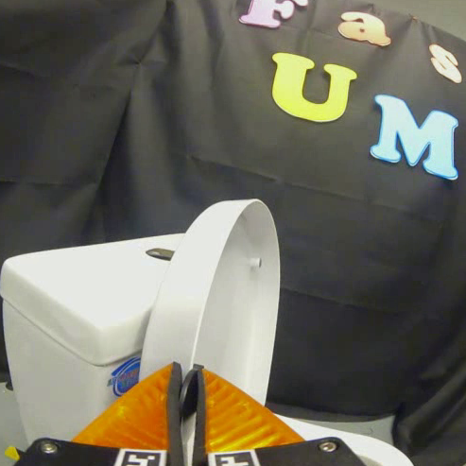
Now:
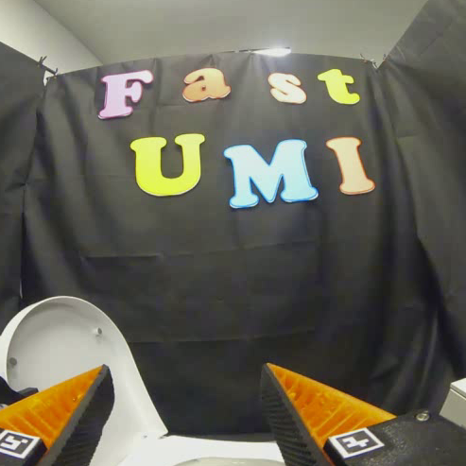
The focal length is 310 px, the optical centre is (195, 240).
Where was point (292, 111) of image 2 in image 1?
[447, 86]
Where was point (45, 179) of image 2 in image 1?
[165, 63]
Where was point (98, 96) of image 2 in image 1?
[242, 2]
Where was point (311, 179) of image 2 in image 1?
[454, 158]
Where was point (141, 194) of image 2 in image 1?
[274, 108]
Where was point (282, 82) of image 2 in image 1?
[441, 56]
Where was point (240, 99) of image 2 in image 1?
[399, 54]
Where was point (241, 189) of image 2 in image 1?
[385, 140]
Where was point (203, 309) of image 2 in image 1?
[306, 256]
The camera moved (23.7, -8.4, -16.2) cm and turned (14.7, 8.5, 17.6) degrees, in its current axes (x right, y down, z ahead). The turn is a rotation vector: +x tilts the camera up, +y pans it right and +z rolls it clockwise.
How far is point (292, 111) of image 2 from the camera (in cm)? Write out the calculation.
Match in image 1: (447, 86)
Lens distortion: too large to triangulate
Depth ~ 135.4 cm
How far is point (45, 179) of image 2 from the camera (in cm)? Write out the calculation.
Match in image 1: (165, 63)
Lens distortion: too large to triangulate
Depth ~ 129.2 cm
